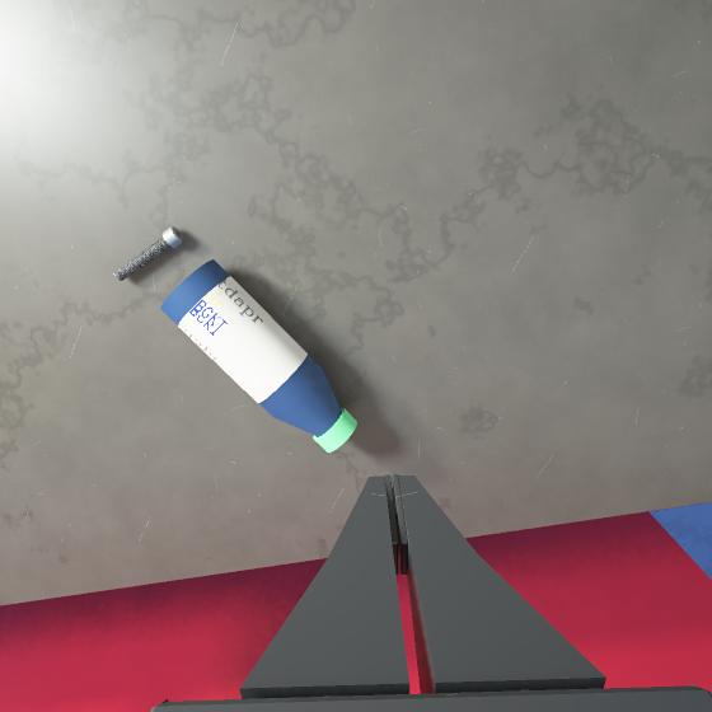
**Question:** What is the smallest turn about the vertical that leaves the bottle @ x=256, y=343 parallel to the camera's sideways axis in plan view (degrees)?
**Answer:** 47 deg

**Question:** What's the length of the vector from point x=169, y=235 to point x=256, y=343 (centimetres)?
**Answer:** 9 cm

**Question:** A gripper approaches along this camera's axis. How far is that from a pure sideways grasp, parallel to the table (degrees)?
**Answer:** 74 deg

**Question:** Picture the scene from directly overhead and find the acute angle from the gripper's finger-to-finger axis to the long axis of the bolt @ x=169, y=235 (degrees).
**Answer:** 31 deg

